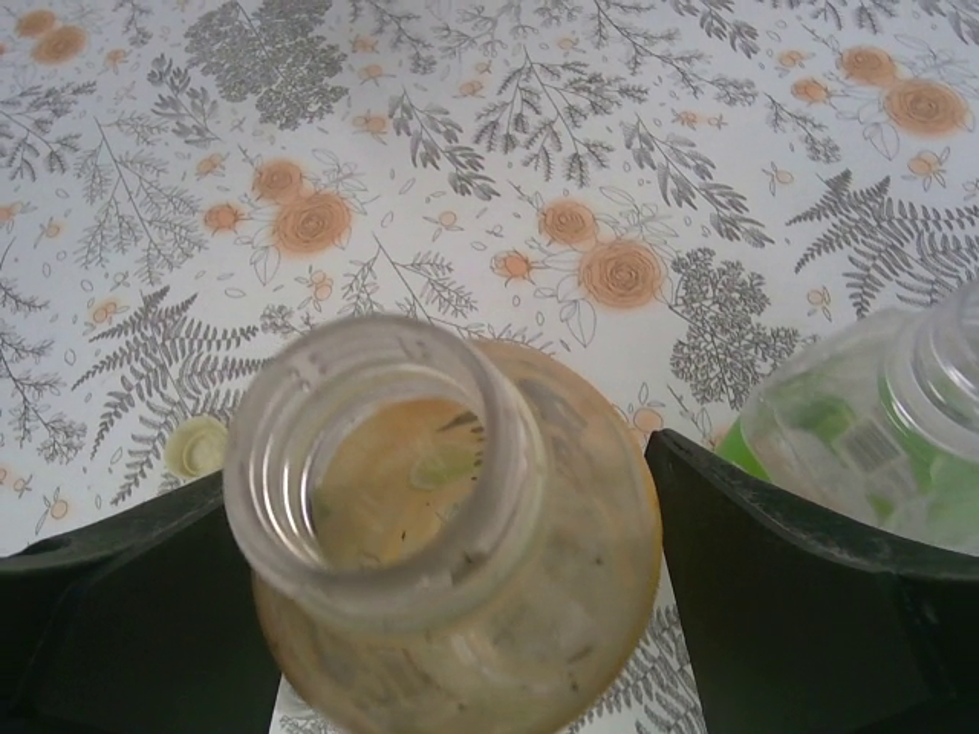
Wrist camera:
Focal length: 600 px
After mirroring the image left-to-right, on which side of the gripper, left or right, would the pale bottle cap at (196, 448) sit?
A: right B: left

A: right

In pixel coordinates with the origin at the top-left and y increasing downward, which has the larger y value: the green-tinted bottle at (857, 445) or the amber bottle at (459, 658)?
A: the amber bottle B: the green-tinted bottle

A: the amber bottle

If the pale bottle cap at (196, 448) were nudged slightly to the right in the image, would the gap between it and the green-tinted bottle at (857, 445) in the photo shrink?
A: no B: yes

B: yes

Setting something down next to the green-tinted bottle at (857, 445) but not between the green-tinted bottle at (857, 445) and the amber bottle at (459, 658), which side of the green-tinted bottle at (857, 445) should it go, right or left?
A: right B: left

A: right

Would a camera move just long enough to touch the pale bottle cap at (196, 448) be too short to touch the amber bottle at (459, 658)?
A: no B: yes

A: no

